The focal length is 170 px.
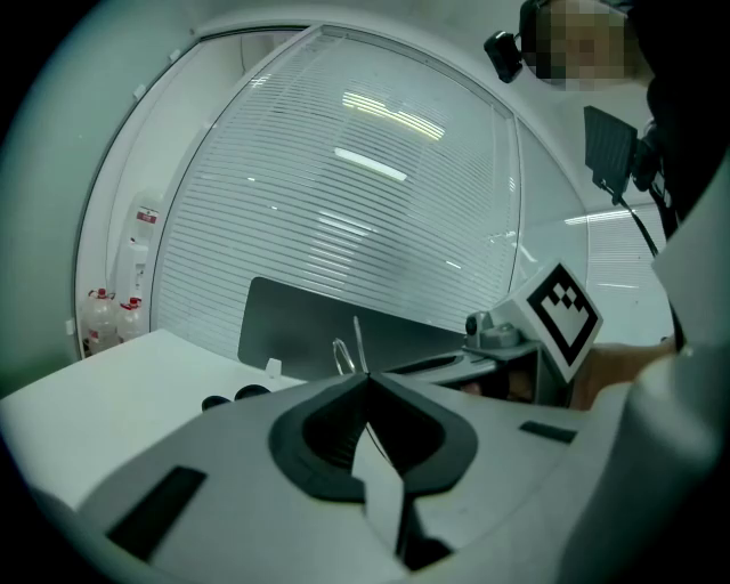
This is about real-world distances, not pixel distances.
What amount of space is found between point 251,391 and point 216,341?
8.24 inches

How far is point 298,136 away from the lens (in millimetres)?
378

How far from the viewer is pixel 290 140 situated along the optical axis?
374 millimetres

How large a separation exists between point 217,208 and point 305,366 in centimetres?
48.5

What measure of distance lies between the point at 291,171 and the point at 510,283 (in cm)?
83.9

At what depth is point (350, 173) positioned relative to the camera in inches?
16.50

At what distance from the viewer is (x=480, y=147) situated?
51.2cm

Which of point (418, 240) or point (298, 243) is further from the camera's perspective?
point (418, 240)

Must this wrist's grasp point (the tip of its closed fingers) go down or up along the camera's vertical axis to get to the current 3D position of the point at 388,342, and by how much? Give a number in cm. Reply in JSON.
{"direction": "down", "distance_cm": 8.3}

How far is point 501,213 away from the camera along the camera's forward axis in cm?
53.8

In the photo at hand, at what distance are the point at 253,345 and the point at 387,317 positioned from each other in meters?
0.347

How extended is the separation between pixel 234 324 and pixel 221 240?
0.222m

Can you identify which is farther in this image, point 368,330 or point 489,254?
point 489,254

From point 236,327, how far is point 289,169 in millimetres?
442

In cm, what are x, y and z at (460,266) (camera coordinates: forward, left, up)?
(50.3, -29.9, 8.0)

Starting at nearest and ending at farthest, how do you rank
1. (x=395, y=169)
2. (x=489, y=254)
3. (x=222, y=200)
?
(x=222, y=200) < (x=395, y=169) < (x=489, y=254)

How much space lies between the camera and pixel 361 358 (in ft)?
1.404

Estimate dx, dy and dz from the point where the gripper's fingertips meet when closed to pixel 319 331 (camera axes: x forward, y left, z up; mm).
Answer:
(296, 120, -44)

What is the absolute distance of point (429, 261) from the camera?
47.9cm

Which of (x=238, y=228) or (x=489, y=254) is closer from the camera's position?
(x=238, y=228)

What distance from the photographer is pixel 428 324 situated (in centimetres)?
47.2

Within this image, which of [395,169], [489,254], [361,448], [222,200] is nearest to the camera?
[361,448]

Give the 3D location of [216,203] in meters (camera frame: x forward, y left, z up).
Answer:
(0.347, 0.403, 0.238)

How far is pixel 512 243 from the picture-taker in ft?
1.826

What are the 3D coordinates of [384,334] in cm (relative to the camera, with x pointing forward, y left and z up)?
(44.1, -5.0, -11.3)

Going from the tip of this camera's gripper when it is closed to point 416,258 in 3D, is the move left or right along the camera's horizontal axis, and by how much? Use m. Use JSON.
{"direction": "right", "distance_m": 0.136}

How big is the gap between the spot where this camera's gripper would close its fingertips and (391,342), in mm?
353
